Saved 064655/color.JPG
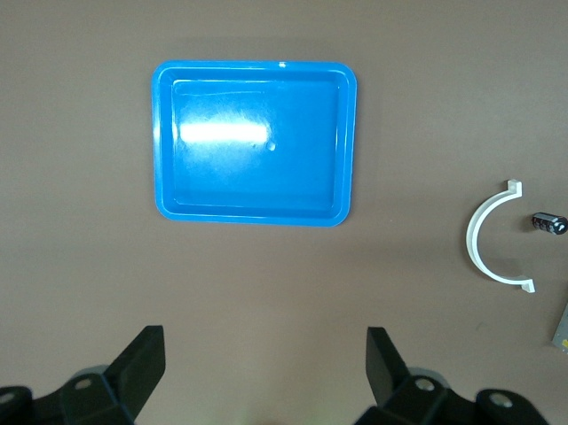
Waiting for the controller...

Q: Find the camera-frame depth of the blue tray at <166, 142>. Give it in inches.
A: 23.1
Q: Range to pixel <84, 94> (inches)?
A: 23.3
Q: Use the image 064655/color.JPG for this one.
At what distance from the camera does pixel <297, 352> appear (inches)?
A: 25.7
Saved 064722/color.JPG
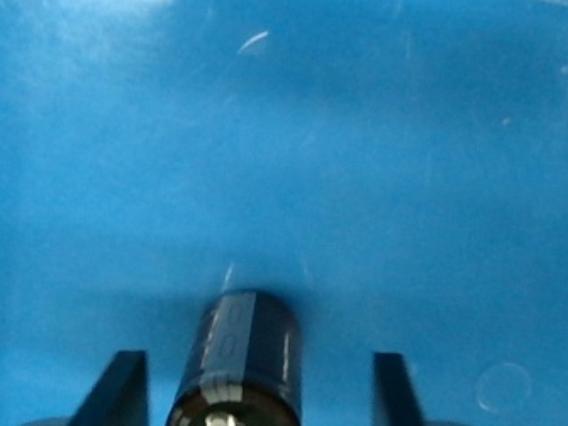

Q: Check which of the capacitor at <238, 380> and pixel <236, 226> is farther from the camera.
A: pixel <236, 226>
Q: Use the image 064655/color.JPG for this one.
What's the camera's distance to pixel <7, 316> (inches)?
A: 26.5
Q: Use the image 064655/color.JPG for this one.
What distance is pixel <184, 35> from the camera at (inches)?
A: 22.4
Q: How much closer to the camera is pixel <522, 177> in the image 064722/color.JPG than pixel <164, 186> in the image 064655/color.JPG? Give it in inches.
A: 16.6
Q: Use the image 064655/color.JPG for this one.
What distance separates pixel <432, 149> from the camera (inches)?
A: 22.7
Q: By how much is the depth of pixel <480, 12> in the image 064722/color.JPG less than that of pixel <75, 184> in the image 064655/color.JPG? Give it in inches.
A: 18.2
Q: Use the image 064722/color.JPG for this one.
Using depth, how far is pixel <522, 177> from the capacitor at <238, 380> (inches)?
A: 3.5
